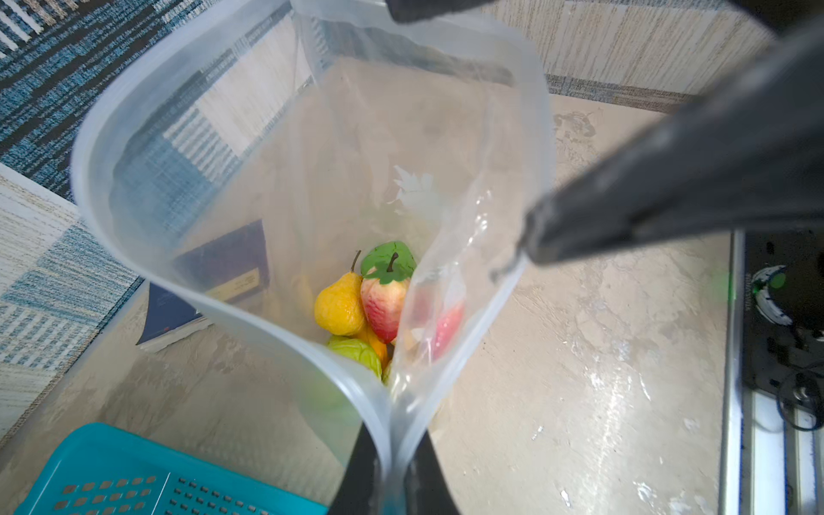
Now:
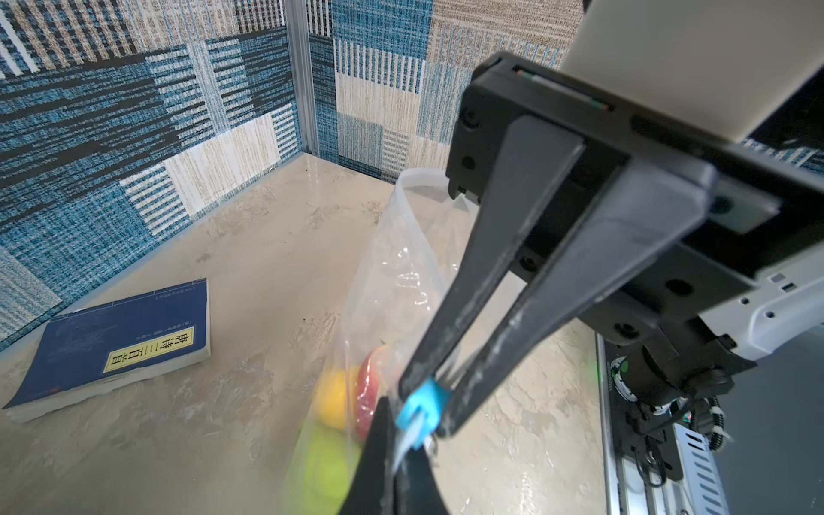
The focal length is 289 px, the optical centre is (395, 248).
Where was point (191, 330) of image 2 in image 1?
[255, 271]
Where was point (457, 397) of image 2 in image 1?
moved
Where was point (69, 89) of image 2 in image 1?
[78, 43]
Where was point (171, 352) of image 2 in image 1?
[244, 292]
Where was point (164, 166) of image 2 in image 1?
[197, 108]
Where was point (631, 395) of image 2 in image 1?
[783, 316]
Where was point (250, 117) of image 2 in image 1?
[268, 26]
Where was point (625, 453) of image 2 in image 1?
[759, 387]
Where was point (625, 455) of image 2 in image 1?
[758, 389]
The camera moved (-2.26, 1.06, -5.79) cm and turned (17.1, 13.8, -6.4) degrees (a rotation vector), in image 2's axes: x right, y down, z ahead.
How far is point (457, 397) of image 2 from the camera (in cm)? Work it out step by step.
Same point in image 1: it moved, so can't triangulate
Depth ≈ 6.9 cm
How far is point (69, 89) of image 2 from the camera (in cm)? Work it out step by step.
Same point in image 1: (78, 43)
Lens distortion: small, but non-square pixels can throw off triangulation
Depth ≈ 36.4 cm
